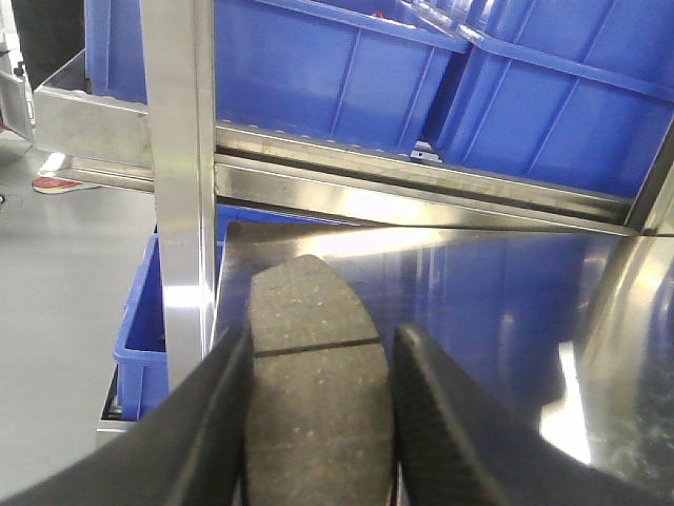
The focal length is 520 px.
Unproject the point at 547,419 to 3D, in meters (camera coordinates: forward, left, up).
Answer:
(0.398, -0.170, -0.143)

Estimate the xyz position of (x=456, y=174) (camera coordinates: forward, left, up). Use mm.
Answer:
(673, -172, 72)

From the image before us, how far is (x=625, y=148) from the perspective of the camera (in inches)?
28.95

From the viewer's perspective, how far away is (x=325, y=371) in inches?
4.11

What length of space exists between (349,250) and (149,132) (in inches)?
10.25

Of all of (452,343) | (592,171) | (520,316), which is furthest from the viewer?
(592,171)

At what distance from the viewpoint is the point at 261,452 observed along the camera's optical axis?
95mm

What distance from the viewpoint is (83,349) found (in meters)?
1.484

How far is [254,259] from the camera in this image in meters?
0.548

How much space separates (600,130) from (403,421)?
739 millimetres

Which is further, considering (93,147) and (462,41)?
(462,41)

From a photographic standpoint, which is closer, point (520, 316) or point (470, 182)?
point (520, 316)

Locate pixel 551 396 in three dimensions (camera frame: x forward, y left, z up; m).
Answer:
(0.418, -0.182, -0.133)

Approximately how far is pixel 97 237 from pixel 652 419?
6.392 feet

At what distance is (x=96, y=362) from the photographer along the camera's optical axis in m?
1.448

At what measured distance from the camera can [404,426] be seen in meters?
0.097

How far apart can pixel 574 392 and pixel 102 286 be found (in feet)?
5.313

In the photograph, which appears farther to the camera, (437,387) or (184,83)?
(184,83)

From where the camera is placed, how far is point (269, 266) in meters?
0.539

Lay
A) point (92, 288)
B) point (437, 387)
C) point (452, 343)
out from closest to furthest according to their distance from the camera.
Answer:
point (437, 387) → point (452, 343) → point (92, 288)

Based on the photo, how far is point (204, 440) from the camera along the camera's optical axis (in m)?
0.073

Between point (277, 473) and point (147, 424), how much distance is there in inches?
1.14

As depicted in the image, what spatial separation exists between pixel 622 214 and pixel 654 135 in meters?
0.117
